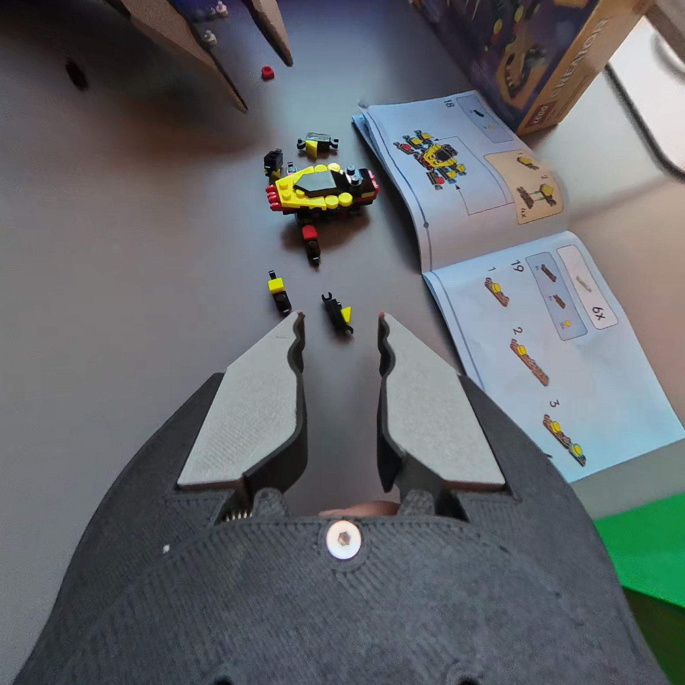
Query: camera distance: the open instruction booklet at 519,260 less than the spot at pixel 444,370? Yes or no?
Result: no
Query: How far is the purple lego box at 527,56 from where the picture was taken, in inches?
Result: About 6.9 in from the camera.
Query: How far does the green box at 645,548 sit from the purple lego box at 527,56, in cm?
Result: About 26.1 cm apart.
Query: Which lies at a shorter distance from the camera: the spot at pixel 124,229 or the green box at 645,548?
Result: The green box at 645,548 is nearer.
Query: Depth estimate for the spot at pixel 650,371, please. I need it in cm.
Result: It's about 16.4 cm away.
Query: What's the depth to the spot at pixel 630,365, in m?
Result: Looks like 0.164 m.
